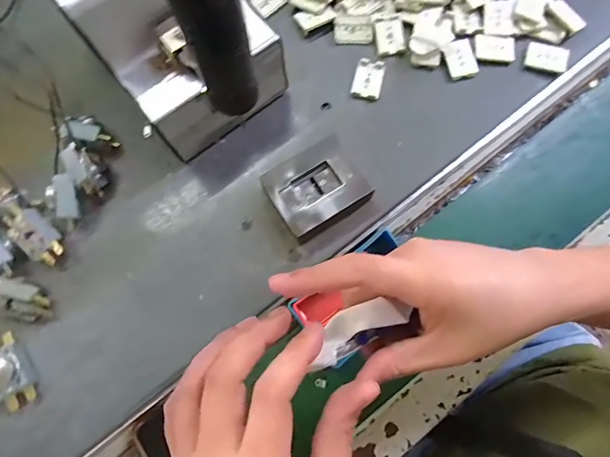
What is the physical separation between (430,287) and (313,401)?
20.8 cm

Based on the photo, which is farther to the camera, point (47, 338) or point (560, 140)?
point (560, 140)

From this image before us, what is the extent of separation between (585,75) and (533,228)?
180 mm

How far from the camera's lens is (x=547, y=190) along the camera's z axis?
1.331 feet

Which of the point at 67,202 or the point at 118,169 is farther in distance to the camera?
the point at 118,169

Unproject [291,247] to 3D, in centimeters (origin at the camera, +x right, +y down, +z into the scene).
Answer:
(-1.2, 1.7, 36.9)

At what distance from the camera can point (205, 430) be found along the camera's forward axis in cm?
19.3

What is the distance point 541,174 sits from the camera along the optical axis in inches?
16.10

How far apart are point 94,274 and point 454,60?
0.40 meters

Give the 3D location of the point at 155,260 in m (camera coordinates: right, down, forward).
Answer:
(-0.137, 0.029, 0.377)

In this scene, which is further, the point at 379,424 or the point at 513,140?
the point at 513,140

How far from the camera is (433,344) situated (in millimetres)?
225

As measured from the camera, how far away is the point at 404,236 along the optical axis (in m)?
0.41

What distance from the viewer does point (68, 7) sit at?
0.872 feet

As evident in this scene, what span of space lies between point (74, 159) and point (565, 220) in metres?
0.46

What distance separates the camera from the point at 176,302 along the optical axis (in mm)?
366

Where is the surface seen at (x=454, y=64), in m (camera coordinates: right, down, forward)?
(0.146, -0.161, 0.399)

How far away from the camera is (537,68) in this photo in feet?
1.29

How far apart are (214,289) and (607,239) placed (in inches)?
14.62

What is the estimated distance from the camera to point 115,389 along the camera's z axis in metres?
0.34

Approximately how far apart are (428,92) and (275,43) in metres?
0.16
